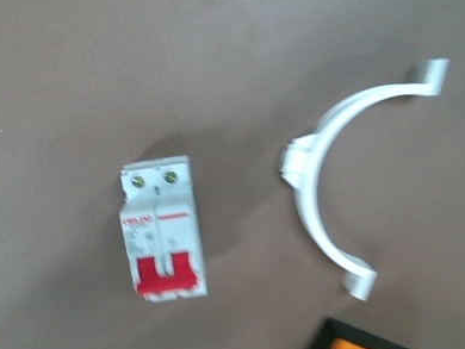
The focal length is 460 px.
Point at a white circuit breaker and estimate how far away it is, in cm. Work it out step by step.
Location: (159, 216)
Edge pixels: (124, 235), (197, 224)
Size in the image = sqrt((197 - 124)**2 + (235 - 224)**2) = 74 px
Real size ~ 3.6 cm
Depth = focal length * real size / size in the image = 460 * 3.6 / 74 = 22.4 cm
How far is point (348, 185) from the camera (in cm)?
29.1
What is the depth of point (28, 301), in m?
0.307
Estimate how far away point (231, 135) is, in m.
0.282
